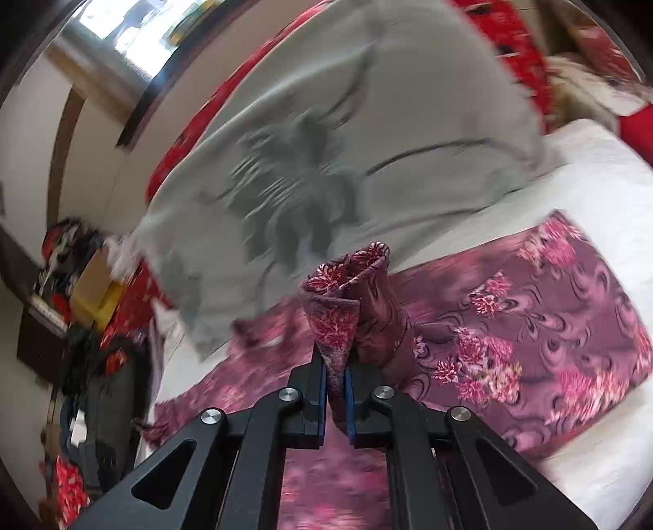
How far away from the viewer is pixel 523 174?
0.591 ft

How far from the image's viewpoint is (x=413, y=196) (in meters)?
0.212

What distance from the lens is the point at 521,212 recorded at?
184mm

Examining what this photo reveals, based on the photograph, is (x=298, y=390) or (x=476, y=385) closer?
(x=298, y=390)

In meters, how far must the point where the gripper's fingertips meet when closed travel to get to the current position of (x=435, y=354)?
0.061

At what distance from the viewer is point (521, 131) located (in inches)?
6.08

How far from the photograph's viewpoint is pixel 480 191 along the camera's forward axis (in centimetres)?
19.8

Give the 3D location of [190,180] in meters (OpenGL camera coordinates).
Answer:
(-0.170, 0.118, -0.257)

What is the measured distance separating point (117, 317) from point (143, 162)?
59.1 centimetres

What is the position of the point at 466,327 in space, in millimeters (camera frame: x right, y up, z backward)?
(79, -29, -128)

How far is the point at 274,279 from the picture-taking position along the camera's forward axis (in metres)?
0.288

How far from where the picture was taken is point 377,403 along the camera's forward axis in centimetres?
6.6

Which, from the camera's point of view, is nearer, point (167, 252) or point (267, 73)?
point (267, 73)

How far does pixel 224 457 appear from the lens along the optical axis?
51 mm

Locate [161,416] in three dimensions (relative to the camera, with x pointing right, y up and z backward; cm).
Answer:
(-35.7, -29.8, -38.1)

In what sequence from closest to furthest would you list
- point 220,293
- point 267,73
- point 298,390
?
point 298,390, point 267,73, point 220,293

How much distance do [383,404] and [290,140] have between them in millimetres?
225

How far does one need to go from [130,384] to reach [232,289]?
1.713 feet

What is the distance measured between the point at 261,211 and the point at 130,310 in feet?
2.519

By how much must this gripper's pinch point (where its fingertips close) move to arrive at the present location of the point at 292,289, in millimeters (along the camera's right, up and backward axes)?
(-44, 22, -160)

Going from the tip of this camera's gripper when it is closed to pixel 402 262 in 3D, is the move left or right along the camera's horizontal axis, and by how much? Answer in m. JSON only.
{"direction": "right", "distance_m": 0.073}

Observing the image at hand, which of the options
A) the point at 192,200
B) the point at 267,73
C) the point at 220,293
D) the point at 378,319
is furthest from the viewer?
the point at 220,293

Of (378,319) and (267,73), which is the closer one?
(378,319)

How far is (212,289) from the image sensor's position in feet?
1.052

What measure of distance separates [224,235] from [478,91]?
0.310m

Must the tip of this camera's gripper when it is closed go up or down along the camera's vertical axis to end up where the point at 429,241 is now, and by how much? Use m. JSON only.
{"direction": "up", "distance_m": 0.071}
